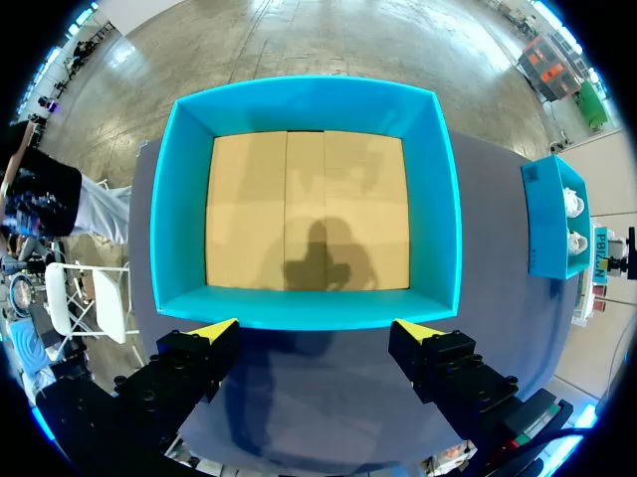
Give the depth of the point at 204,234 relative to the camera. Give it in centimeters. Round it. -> The camera is 34 cm from the point at 204,234.
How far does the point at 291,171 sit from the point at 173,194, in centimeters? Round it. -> Somewhere around 19 cm.
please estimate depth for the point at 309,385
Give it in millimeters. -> I'd say 342 mm.
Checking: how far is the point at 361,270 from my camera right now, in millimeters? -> Close to 338 mm.
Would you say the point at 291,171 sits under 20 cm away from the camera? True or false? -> false
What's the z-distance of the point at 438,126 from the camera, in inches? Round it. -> Maybe 8 in.
